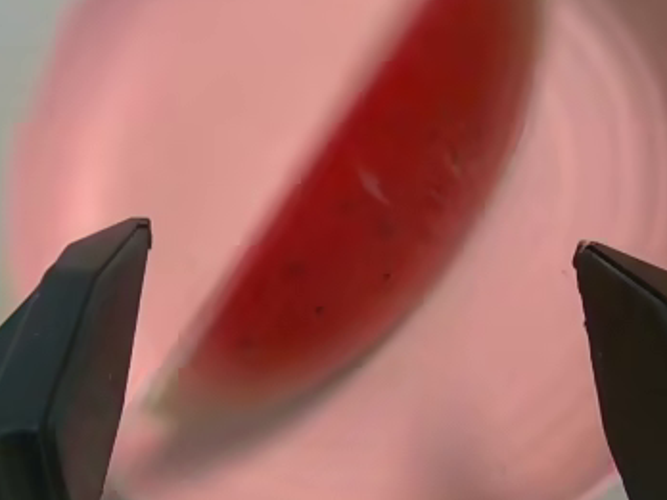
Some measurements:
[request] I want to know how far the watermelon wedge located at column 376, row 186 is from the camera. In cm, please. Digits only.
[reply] 20.0
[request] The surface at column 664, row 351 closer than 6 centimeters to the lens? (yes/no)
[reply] no
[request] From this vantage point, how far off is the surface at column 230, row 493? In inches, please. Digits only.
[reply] 8.0
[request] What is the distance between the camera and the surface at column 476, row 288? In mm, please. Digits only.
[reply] 193
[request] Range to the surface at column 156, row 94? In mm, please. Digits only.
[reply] 239
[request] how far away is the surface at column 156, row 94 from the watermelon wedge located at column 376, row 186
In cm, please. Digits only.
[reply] 8.5
